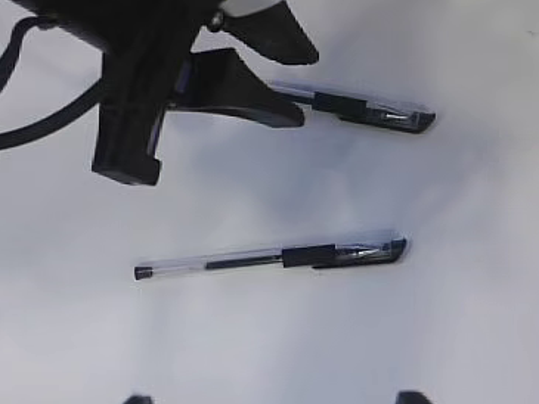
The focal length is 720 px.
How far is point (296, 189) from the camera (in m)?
0.409
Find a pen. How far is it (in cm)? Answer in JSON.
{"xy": [375, 252], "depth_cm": 39.3}
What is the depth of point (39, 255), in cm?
41.9
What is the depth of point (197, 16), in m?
0.267
